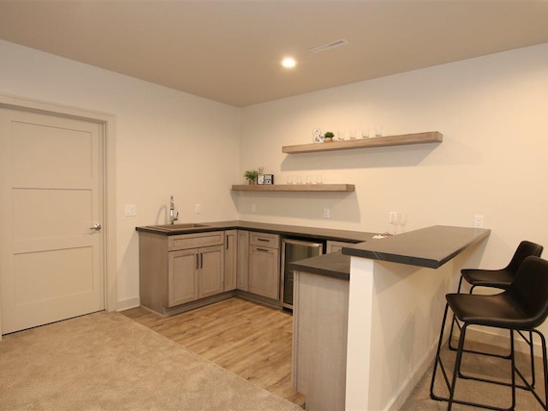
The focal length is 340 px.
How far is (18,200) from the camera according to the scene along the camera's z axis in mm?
3153

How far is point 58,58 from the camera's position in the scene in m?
3.26

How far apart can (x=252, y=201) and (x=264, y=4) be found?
9.94 feet

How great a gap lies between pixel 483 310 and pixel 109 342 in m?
2.91

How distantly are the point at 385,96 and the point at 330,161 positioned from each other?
0.95 metres

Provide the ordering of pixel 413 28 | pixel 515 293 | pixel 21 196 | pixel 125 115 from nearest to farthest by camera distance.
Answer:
pixel 515 293 → pixel 413 28 → pixel 21 196 → pixel 125 115

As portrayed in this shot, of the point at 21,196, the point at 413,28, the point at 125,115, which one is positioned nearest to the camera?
the point at 413,28

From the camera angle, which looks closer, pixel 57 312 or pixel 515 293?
pixel 515 293

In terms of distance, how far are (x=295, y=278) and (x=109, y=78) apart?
3028 mm

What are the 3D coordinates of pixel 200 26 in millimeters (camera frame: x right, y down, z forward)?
(-560, -1370, 2610)

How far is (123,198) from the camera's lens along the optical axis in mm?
3792

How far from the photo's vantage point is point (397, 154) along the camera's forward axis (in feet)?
11.8

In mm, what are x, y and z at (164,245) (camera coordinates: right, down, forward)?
(-1155, 426, 3591)

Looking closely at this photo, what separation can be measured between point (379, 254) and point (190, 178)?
3333 mm

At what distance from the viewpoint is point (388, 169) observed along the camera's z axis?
3674 mm

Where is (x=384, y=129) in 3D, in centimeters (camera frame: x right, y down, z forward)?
(120, -83, 370)

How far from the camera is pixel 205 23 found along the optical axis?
2.57 metres

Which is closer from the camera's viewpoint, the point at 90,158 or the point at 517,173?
the point at 517,173

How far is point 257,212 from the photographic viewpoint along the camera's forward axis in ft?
16.3

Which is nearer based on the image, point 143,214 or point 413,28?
point 413,28

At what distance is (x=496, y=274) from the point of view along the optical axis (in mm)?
2705

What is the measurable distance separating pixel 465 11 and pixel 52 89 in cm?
355

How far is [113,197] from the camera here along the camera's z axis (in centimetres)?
369
